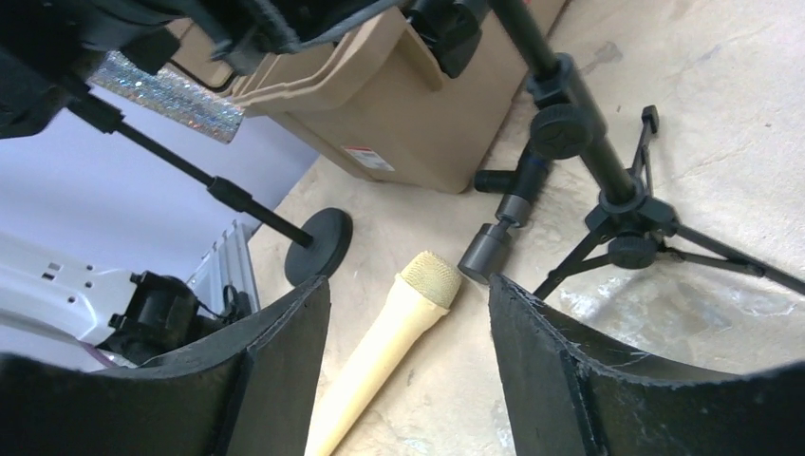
Sideways direction to move the gripper away from the black tripod stand near (632, 220)?
left
Toward the microphone near (426, 285): must the black tripod stand near (632, 220) shift left or right in the frame?
left
Is the microphone near (426, 285) farther from the camera or closer to it than the black tripod stand near (632, 220)?
farther
